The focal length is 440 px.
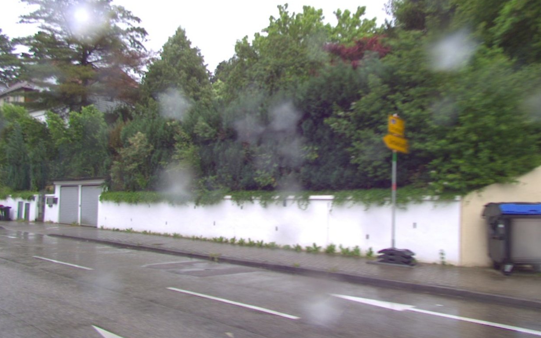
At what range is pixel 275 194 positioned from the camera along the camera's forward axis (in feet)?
44.9

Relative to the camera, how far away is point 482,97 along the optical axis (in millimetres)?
9470

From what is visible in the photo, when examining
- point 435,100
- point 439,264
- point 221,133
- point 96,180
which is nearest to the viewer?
point 439,264

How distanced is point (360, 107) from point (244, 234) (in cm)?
593

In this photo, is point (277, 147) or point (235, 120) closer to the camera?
point (277, 147)

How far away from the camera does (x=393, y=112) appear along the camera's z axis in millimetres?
10919

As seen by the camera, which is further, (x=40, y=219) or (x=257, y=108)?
(x=40, y=219)

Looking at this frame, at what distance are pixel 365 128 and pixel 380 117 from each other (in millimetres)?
504

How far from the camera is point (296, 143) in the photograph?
13.8 m

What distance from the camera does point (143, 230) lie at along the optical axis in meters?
19.3

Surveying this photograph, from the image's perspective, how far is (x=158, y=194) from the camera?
722 inches

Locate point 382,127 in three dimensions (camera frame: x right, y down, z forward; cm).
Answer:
(292, -104, 1133)

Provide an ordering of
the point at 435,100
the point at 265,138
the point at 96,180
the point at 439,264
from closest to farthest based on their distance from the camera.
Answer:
1. the point at 439,264
2. the point at 435,100
3. the point at 265,138
4. the point at 96,180

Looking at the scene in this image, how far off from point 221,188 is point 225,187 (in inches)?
7.6

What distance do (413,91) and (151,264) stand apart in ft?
42.4

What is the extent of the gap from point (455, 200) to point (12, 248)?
11.8m

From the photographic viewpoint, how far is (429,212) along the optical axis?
33.5 ft

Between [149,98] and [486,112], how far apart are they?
103ft

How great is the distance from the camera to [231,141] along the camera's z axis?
627 inches

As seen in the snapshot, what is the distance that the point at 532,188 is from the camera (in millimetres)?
9658

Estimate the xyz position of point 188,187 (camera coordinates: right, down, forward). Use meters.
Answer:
(-3.24, 0.70, 17.58)

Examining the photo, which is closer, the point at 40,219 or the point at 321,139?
the point at 321,139

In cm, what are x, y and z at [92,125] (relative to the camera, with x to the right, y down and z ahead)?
(-1136, -269, 2866)
